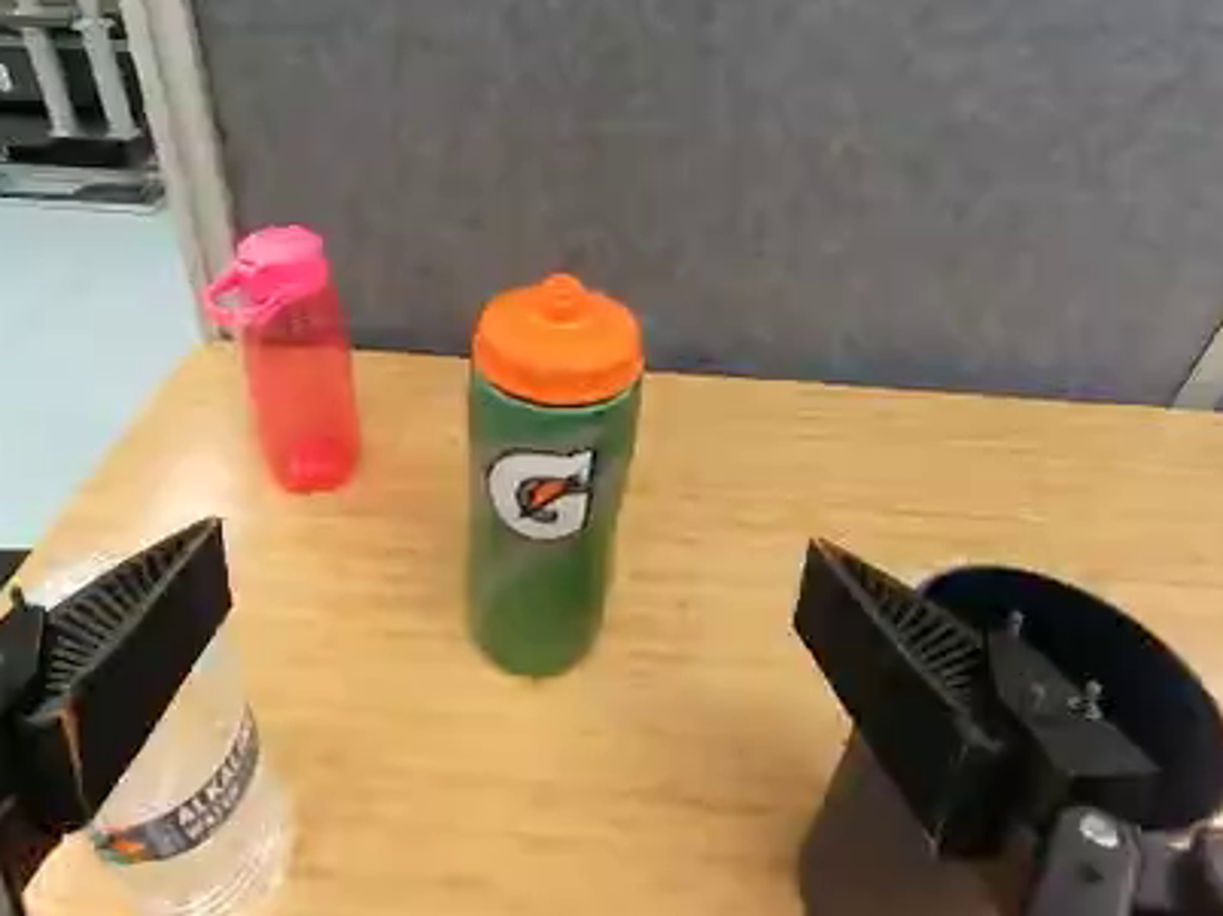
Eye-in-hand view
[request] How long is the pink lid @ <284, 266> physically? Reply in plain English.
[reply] About 72 millimetres, I think.
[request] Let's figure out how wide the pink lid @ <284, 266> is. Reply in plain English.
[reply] That'd be about 45 millimetres.
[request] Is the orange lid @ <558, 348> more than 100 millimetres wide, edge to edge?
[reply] nope
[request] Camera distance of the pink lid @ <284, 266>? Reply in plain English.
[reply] Depth: 403 millimetres.
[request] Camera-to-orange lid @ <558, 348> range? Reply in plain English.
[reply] Approximately 278 millimetres.
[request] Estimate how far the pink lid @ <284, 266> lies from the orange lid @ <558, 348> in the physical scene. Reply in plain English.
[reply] Just about 197 millimetres.
